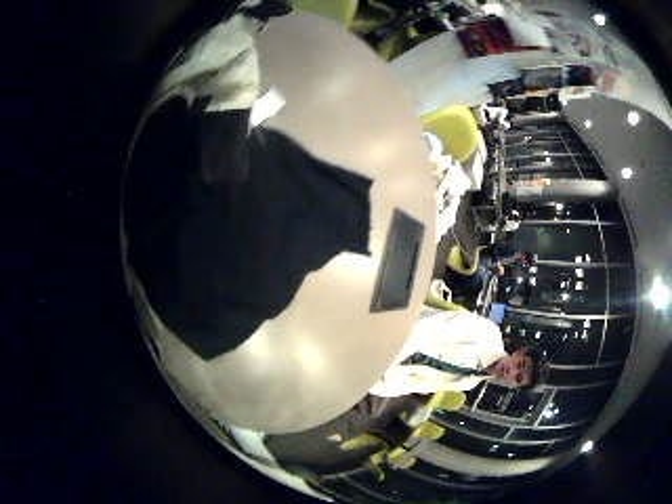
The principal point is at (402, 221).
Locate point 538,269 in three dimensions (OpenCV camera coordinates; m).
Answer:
(3.973, 1.403, 3.607)

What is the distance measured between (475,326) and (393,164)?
27.97 inches

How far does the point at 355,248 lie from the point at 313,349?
19.3 centimetres

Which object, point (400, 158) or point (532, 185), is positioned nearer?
point (400, 158)

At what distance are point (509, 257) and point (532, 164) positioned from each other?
432.8 cm

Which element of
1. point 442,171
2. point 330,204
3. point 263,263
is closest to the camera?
point 263,263

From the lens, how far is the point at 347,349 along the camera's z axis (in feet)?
0.796

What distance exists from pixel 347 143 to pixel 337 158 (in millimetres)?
37

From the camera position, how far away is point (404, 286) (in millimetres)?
374

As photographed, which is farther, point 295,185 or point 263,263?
point 295,185

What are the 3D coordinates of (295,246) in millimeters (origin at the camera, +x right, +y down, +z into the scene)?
(-136, 31, 173)

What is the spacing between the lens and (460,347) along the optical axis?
1.767 ft

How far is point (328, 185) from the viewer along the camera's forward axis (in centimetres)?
21.2

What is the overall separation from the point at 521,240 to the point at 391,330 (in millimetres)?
5234

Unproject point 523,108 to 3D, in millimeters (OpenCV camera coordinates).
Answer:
(3953, -3741, 3576)

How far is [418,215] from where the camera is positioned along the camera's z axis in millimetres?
421

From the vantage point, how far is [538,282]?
3.575 meters

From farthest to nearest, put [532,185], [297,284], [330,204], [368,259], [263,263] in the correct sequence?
[532,185]
[368,259]
[330,204]
[297,284]
[263,263]

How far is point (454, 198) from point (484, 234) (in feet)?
10.890

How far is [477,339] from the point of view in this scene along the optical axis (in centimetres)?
53.3

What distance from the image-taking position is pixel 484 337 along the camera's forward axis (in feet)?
1.753

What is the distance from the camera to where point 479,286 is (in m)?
2.016

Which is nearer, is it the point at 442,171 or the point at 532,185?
the point at 442,171
